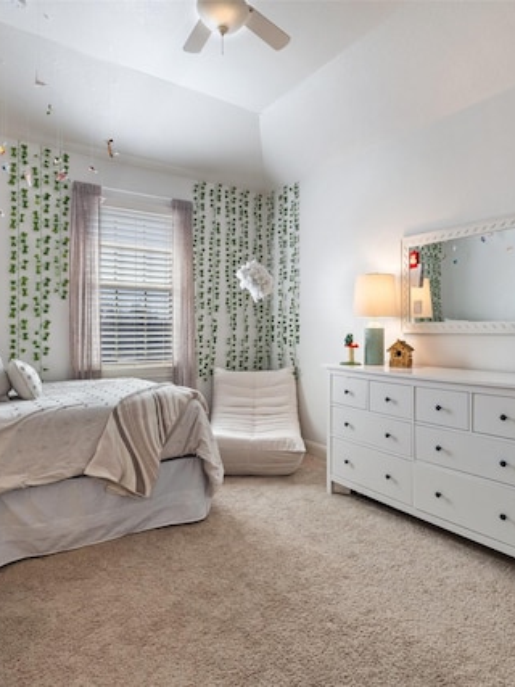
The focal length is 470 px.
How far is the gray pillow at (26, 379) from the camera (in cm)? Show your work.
Opposite edges: (15, 358), (32, 400)
Actual size ≈ 26.8 cm
Size in the image = √((32 - 15)² + (400 - 358)²) = 45 px
Depth = focal length · actual size / size in the image = 470 · 26.8 / 45 = 279.9 cm
